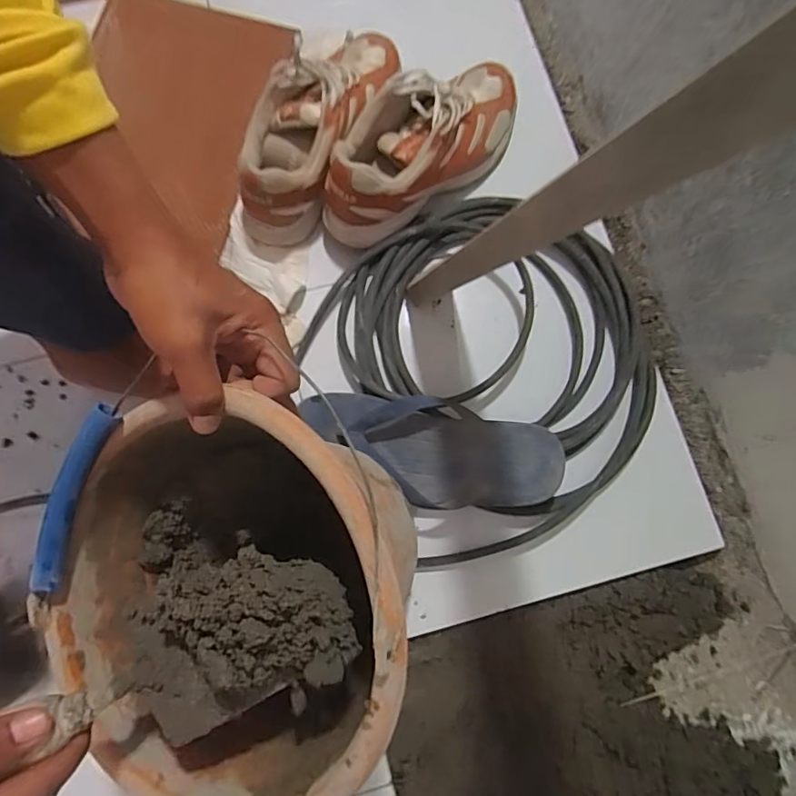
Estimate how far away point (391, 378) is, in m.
0.559
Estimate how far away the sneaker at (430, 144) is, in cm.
60.8
